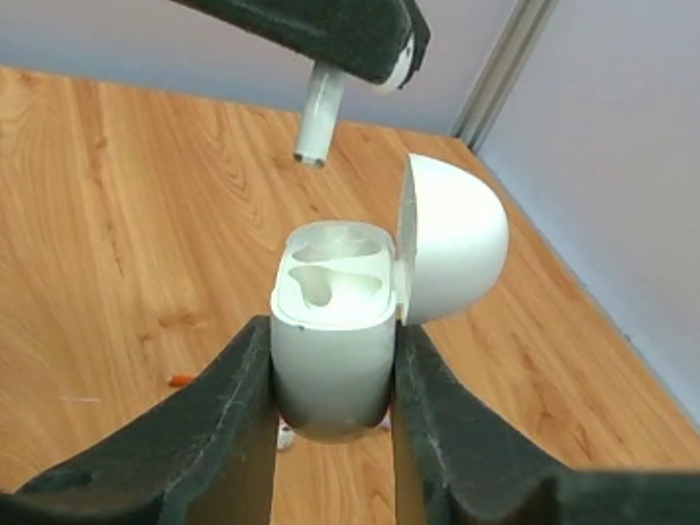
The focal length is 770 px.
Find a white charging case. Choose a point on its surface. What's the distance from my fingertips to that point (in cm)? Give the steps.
Where the fingertips would meet: at (336, 337), depth ≈ 14.9 cm
White charging case: at (347, 282), depth ≈ 12.8 cm
Ahead = object depth − fingertip depth = 12.8 − 14.9 = -2.1 cm
Right of the fingertips ≈ 0.3 cm
Down from the fingertips ≈ -1.2 cm
Total distance = √(ahead² + right² + down²) = √((-2.1)² + 0.3² + (-1.2)²) = 2.4 cm
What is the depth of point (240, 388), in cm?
10.6
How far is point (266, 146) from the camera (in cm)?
75.2
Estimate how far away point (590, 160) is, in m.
0.813
